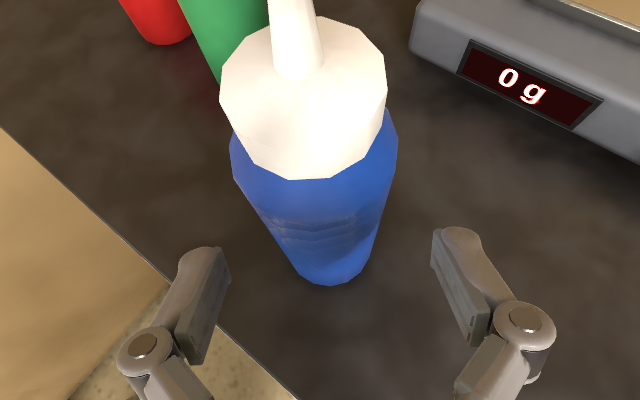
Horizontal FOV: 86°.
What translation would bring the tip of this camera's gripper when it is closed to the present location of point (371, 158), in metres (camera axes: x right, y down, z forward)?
(0.012, -0.030, -0.023)

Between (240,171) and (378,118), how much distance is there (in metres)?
0.04

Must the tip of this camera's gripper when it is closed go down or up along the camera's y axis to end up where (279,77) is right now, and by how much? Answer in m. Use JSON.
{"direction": "up", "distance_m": 0.046}

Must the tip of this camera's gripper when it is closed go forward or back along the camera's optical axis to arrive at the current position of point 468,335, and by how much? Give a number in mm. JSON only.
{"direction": "back", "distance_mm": 29}

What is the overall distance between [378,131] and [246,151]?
37 millimetres

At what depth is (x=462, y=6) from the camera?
232 mm

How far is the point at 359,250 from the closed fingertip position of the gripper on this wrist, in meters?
0.04

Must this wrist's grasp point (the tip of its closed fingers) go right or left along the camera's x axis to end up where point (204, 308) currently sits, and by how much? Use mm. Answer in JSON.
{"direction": "left", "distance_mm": 35}

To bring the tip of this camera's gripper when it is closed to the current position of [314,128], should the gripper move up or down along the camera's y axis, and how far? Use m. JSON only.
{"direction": "up", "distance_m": 0.034}

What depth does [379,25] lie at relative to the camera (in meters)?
0.30

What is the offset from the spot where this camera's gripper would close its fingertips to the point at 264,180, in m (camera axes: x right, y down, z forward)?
(-0.018, -0.024, -0.022)

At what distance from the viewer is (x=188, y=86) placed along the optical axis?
11.51 inches

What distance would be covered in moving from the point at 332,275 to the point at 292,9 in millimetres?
144

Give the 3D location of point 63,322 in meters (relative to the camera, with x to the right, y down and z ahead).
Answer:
(-0.618, 0.295, 0.829)

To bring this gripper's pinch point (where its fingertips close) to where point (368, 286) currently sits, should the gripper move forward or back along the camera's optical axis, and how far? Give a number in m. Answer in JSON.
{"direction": "forward", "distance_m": 0.102}

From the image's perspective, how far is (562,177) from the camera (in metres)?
0.24

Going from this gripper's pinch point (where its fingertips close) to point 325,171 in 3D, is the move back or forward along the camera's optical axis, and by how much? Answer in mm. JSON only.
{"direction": "back", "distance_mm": 32}

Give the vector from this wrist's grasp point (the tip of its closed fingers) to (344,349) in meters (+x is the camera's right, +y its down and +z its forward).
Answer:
(0.012, 0.072, 0.089)

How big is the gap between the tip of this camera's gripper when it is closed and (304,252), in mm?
23

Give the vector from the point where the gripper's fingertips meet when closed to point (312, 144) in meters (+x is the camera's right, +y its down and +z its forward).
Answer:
(-0.004, -0.031, -0.042)
